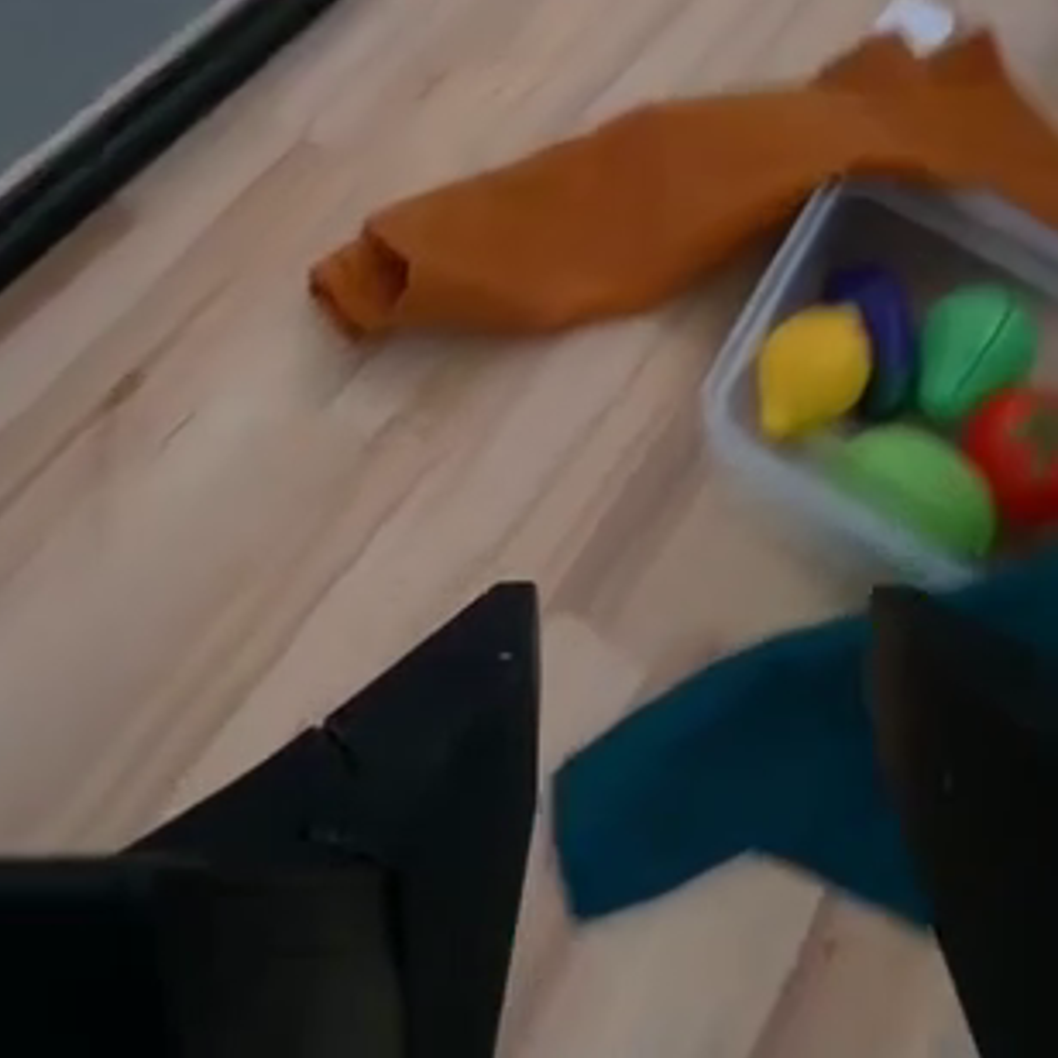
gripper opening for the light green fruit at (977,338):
5.3 cm
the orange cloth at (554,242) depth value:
48.5 cm
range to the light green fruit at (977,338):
46.0 cm
